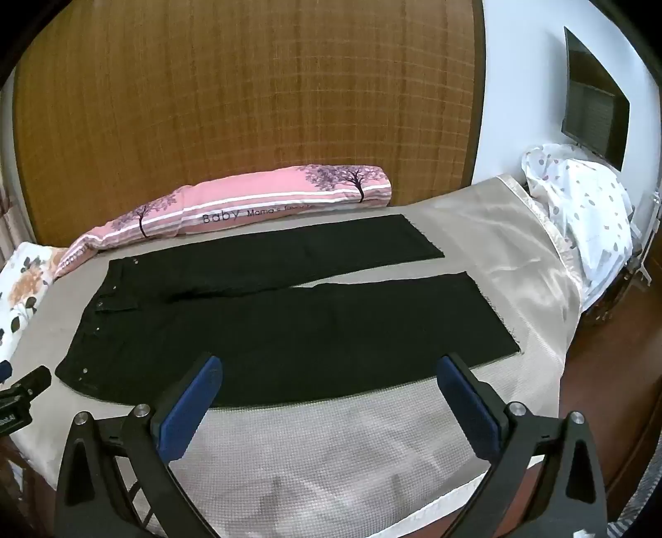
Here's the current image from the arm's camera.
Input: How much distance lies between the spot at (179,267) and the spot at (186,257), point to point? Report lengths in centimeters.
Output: 4.3 cm
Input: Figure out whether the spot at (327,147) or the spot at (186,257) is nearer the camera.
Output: the spot at (186,257)
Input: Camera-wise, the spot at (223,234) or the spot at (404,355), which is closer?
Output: the spot at (404,355)
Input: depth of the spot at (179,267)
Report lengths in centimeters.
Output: 46.8 cm
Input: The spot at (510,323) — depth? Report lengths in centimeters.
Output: 36.8 cm
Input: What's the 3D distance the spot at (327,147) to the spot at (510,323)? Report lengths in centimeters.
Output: 66.0 cm
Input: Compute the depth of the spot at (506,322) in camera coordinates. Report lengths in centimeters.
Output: 36.9 cm
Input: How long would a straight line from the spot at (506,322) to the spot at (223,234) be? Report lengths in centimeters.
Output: 64.3 cm
